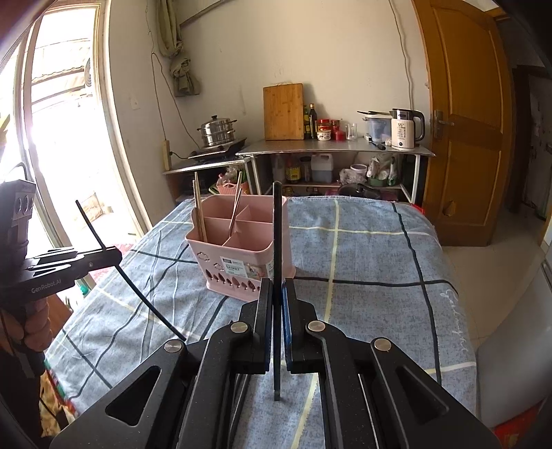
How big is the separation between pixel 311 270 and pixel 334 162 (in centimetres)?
132.0

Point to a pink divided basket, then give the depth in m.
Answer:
(207, 249), 0.294 m

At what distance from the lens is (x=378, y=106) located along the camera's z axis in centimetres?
119.0

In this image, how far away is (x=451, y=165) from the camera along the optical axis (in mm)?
947

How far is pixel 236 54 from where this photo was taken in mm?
1217

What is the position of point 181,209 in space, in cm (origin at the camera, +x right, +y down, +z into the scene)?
(-31.8, -7.8, 68.0)

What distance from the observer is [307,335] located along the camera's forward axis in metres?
0.070

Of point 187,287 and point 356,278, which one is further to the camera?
point 187,287

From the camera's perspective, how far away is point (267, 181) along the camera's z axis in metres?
1.501

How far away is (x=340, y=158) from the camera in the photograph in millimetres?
1471

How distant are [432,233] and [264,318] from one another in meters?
0.490

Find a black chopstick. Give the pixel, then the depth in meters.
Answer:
[276, 225], 0.110 meters

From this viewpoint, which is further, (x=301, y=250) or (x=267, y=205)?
(x=301, y=250)

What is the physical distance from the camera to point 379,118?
1.067 metres

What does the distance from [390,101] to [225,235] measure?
5.037ft

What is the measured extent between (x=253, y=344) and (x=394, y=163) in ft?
5.119

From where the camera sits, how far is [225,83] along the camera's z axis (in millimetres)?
1381

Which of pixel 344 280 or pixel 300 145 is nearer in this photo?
pixel 344 280

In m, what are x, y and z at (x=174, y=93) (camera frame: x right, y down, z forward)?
(-0.829, -1.149, 1.339)
